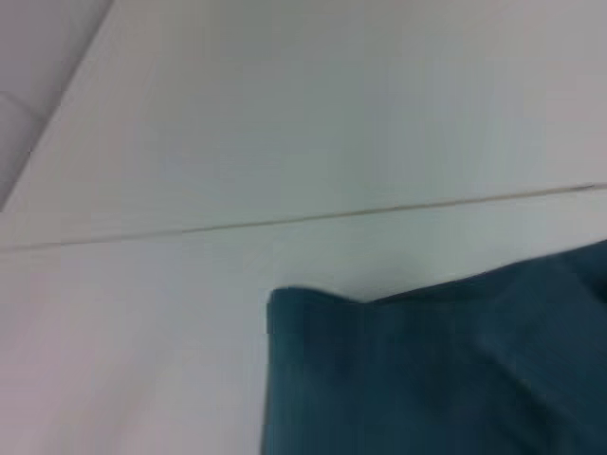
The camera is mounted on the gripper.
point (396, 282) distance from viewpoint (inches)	14
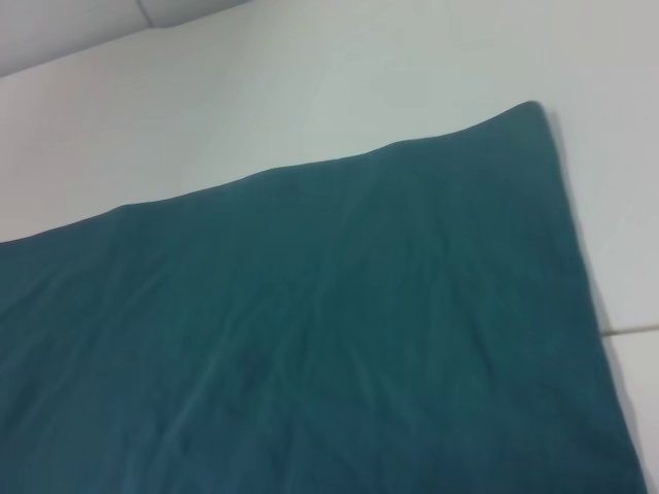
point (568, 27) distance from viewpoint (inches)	20
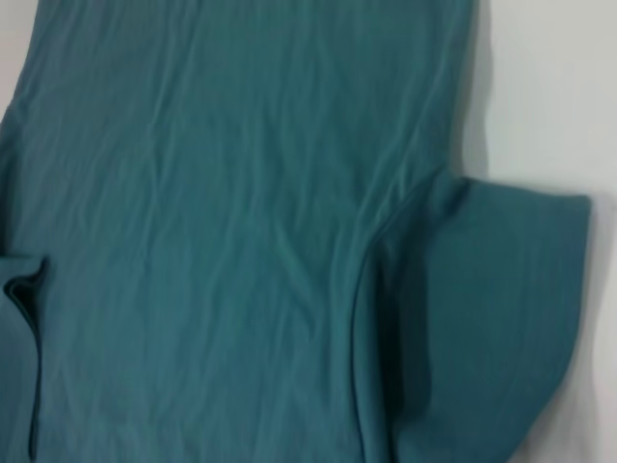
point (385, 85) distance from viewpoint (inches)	12
